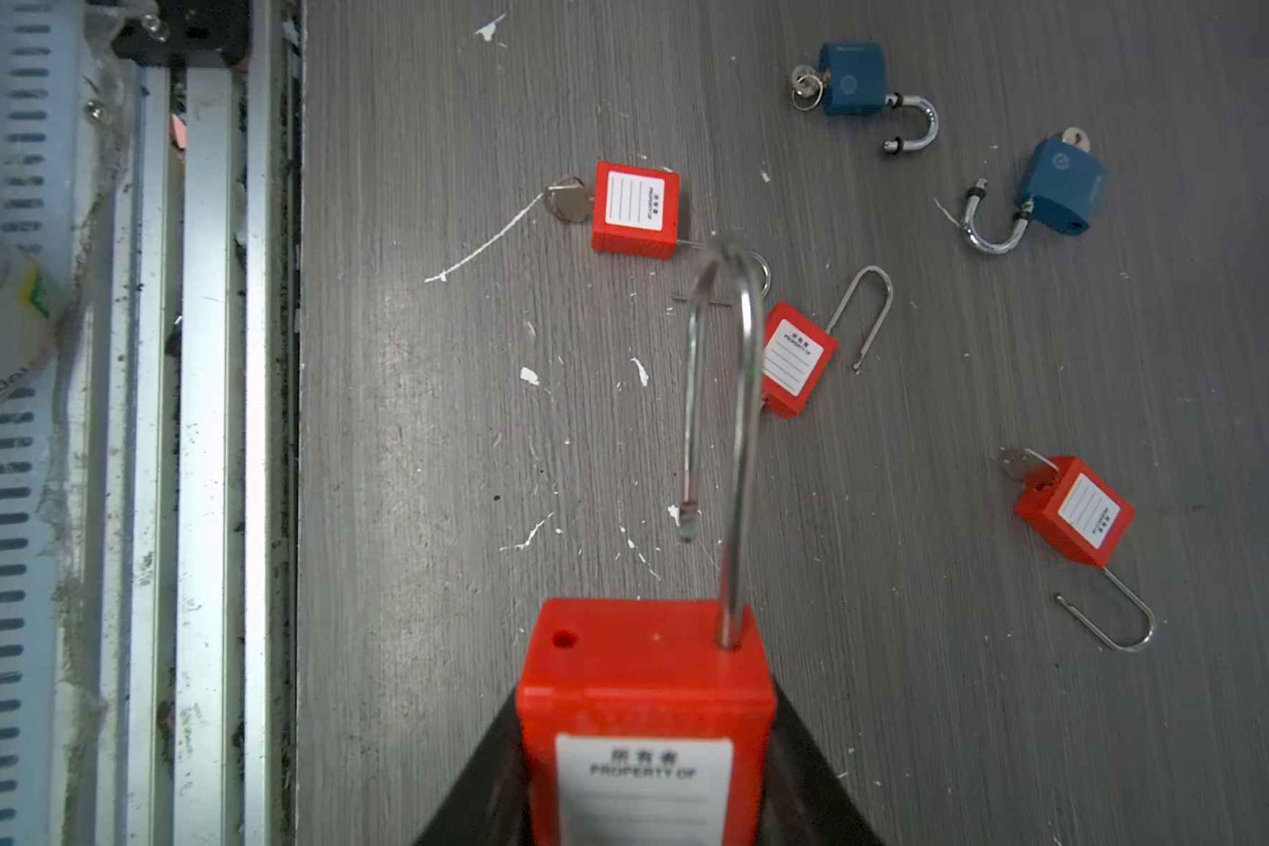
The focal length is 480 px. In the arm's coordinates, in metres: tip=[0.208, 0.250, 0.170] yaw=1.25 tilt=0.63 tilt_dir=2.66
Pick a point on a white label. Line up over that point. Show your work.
White label: at (641, 779)
Where the gripper would land: (641, 695)
Gap right in the image ≈ -0.003 m
Gap up in the image ≈ -0.004 m
Image right, in the arm's axes = (cos(yaw), sin(yaw)) = (cos(1.25), sin(1.25)) = (0.315, 0.949)
Image up, in the arm's axes = (-sin(yaw), cos(yaw)) = (-0.949, 0.315)
Move = gap right × image right + gap up × image up = -0.003 × (0.315, 0.949) + (-0.004) × (-0.949, 0.315) = (0.003, -0.004) m
Target = tip + move = (0.208, 0.250) + (0.003, -0.004) = (0.211, 0.246) m
Length of the move = √(0.003² + (-0.004)²) = 0.005 m
Lined up already (within 0.02 m)? 0.005 < 0.02, so yes
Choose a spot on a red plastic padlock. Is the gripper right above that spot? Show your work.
Red plastic padlock: at (647, 702)
Where the gripper would land: (641, 695)
Gap right in the image ≈ -0.003 m
Gap up in the image ≈ 0.009 m
Image right, in the arm's axes = (cos(yaw), sin(yaw)) = (cos(1.25), sin(1.25)) = (0.315, 0.949)
Image up, in the arm's axes = (-sin(yaw), cos(yaw)) = (-0.949, 0.315)
Move = gap right × image right + gap up × image up = -0.003 × (0.315, 0.949) + 0.009 × (-0.949, 0.315) = (-0.009, 0.000) m
Target = tip + move = (0.208, 0.250) + (-0.009, 0.000) = (0.199, 0.250) m
Length of the move = √((-0.009)² + 0.000²) = 0.009 m
Lined up (within 0.02 m)? 0.009 < 0.02, so yes
